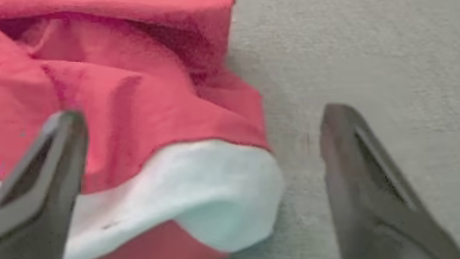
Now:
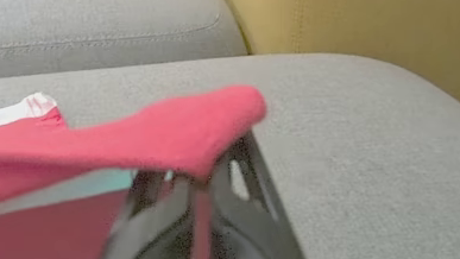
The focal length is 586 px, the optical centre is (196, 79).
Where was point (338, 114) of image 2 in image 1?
out of view
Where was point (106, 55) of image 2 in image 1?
out of view
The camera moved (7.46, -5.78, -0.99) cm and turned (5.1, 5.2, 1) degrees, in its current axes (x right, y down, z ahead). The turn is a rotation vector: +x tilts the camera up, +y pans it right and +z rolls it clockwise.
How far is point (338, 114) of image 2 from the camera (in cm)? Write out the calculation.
In image 1: out of view, so can't triangulate
Depth ≈ 42.9 cm
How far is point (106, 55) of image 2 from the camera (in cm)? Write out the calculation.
In image 1: out of view, so can't triangulate
Depth ≈ 65.4 cm
